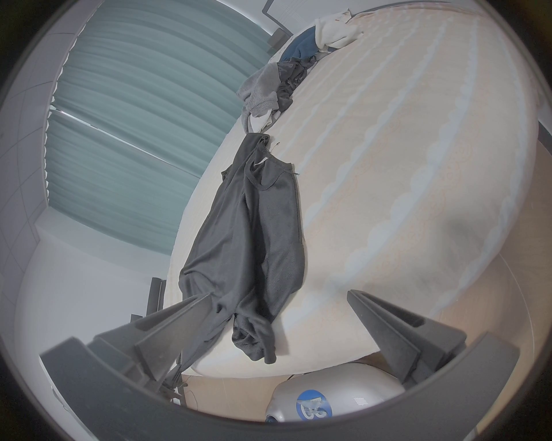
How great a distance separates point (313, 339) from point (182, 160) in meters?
1.855

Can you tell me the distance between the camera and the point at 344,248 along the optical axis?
122mm

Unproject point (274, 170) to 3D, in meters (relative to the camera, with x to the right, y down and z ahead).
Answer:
(-0.001, -0.088, 0.255)

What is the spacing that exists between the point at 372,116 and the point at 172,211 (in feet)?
7.306

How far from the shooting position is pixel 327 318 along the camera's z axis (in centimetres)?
11.1

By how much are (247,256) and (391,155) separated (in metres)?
0.198

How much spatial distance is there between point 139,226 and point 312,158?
2564 mm

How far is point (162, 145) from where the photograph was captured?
4.052 feet

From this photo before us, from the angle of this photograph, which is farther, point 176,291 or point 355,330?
point 176,291

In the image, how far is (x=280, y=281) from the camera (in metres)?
0.154

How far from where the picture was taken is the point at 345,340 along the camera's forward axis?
95mm

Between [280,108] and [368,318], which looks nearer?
[368,318]

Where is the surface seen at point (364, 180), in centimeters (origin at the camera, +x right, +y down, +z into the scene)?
(8.5, -3.9, 12.7)

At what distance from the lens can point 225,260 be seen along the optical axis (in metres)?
0.270

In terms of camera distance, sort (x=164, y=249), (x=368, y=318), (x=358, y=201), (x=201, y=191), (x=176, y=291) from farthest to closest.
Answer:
1. (x=164, y=249)
2. (x=201, y=191)
3. (x=176, y=291)
4. (x=358, y=201)
5. (x=368, y=318)

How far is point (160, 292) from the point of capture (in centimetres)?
179.2

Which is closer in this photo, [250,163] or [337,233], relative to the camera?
[337,233]

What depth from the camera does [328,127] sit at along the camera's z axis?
0.191 m

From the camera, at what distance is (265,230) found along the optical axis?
0.690 ft

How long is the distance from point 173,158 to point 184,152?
14.1 cm

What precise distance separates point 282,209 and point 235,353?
0.223 m

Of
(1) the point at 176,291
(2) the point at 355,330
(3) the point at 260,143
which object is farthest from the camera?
(1) the point at 176,291

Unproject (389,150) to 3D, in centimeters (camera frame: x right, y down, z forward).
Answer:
(10.9, -6.7, 11.3)
